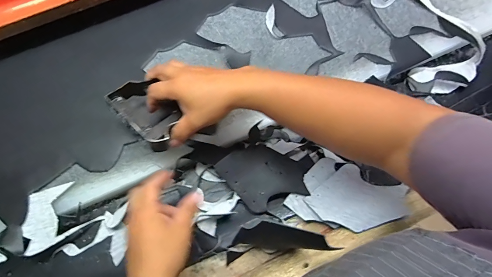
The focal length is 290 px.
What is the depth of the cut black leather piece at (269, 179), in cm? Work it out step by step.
Endpoints: (214, 165), (312, 165)
Actual span ≈ 15.5 cm
Apparent span = 312 − 214 = 98 px
Depth = focal length × actual span ÷ apparent span = 290 × 15.5 ÷ 98 = 45.9 cm
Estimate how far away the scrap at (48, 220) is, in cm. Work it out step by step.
Endpoints: (28, 244), (88, 224)
Actual span ≈ 9.5 cm
Apparent span = √((88 − 28)² + (244 − 224)²) = 63 px
Depth = focal length × actual span ÷ apparent span = 290 × 9.5 ÷ 63 = 43.7 cm
